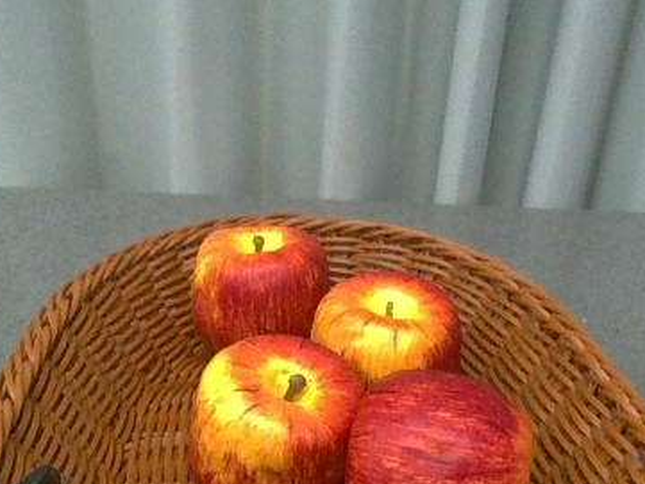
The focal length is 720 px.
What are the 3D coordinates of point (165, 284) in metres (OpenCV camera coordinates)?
(-0.083, 0.023, 0.373)

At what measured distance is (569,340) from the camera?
1.004ft

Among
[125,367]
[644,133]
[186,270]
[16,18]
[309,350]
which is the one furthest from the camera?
[644,133]

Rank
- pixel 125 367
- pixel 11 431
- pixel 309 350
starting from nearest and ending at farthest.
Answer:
pixel 11 431 < pixel 309 350 < pixel 125 367

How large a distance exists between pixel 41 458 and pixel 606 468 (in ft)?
0.68

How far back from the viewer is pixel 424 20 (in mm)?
625

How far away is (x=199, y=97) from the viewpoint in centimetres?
61.4

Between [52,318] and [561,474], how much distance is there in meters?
0.22

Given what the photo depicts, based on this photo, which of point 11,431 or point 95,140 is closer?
point 11,431

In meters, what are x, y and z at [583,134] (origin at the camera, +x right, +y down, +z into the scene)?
(0.223, -0.090, 0.634)

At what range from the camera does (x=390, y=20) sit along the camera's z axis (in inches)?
23.89

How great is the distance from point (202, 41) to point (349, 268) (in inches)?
11.28

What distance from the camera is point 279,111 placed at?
2.150 ft

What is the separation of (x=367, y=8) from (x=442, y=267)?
28.8 centimetres

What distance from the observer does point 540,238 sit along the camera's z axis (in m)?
0.59

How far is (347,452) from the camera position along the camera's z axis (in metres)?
0.24

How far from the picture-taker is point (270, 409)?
0.25 metres

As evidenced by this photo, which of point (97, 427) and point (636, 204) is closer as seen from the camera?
point (97, 427)

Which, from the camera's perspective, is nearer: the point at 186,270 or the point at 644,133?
the point at 186,270

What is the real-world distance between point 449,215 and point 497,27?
6.06 inches

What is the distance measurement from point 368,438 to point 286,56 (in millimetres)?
462

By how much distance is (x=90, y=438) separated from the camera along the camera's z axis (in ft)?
0.94

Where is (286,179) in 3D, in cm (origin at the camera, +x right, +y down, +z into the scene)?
(-3.4, -5.7, 67.8)
